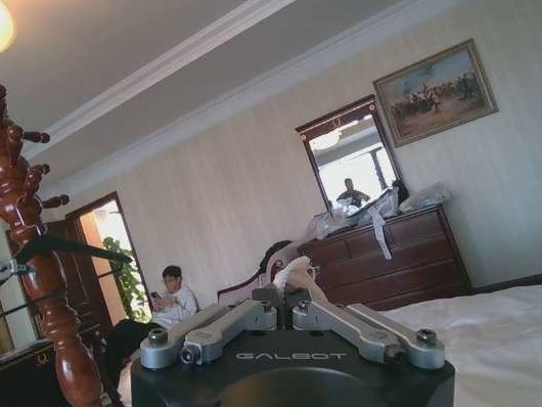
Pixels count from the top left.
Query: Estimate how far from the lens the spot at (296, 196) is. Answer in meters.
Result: It's about 3.871 meters away.
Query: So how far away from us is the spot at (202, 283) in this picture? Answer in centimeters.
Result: 436.8 centimeters, roughly.
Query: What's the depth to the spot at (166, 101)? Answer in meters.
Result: That's 3.624 meters.
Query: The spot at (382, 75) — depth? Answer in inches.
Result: I'd estimate 136.6 inches.
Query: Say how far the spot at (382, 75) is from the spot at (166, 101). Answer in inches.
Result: I'd say 76.1 inches.
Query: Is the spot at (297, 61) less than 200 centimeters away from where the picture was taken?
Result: No.
